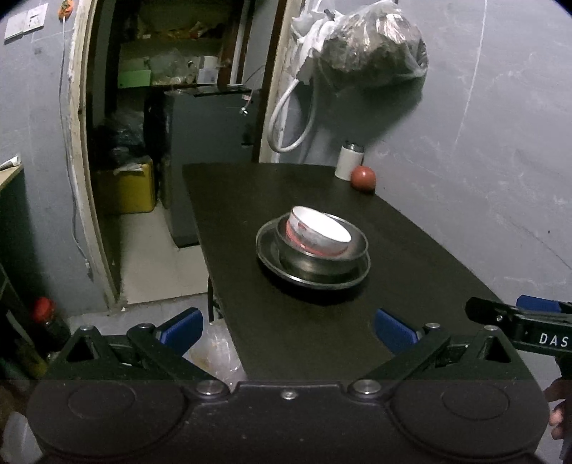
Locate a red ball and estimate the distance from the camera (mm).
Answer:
(363, 178), 677 mm

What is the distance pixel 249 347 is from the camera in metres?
0.270

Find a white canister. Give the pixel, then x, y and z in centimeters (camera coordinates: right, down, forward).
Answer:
(349, 162), at (16.9, -23.8, 72.6)

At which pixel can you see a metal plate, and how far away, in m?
(267, 250), 0.366 m

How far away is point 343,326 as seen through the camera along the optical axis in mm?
315

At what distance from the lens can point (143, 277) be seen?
1.280 meters

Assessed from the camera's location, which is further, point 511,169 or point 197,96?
point 197,96

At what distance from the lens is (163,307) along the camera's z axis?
1.164 metres

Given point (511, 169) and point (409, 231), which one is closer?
point (511, 169)

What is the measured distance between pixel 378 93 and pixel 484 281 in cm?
56.2

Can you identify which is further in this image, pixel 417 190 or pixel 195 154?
pixel 195 154

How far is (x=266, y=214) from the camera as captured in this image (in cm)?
50.3

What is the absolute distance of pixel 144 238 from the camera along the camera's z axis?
1.526 meters

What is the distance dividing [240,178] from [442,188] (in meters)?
0.472

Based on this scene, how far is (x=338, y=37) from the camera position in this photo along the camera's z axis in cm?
49.3

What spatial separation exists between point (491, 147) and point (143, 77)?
202.4 centimetres

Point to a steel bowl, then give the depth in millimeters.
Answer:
(322, 261), 329 millimeters

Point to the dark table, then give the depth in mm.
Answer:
(322,338), 294 mm

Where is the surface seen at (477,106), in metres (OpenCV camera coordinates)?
(0.390, -0.291, 0.399)

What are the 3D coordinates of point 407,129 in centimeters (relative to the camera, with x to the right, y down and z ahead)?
(29.6, -29.3, 58.2)

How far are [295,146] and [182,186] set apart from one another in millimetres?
709

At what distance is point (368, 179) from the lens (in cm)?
67.7
